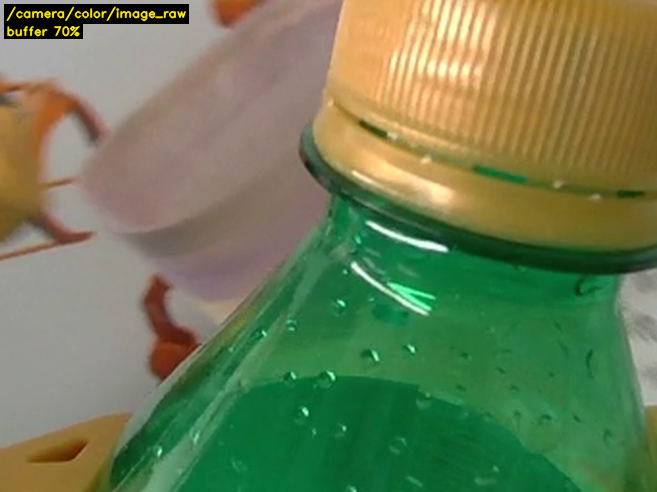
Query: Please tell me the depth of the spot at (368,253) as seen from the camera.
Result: About 7.5 cm.
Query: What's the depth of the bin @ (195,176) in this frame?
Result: About 57.3 cm.
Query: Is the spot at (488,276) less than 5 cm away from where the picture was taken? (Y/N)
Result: N.
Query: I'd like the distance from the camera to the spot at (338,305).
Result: About 7.5 cm.
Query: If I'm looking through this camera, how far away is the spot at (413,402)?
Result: About 7.0 cm.
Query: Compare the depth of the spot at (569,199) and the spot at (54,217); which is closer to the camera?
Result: The spot at (569,199).
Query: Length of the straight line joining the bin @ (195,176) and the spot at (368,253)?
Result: About 51.1 cm.
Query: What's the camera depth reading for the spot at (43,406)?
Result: About 80.5 cm.
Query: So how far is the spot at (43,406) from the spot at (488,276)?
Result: About 80.8 cm.
